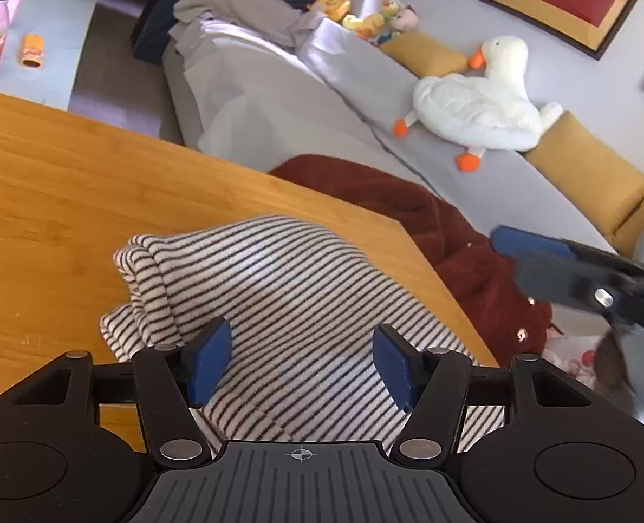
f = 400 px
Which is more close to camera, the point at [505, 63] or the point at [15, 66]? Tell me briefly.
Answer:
The point at [15, 66], by the look of it.
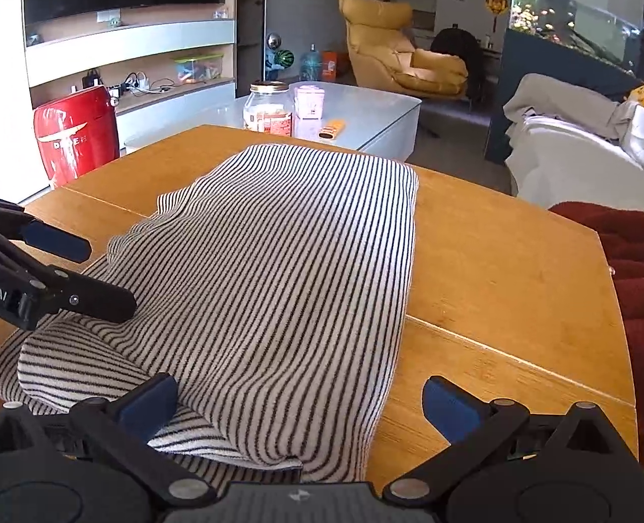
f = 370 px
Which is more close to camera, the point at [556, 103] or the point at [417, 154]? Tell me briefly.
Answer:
The point at [556, 103], by the look of it.
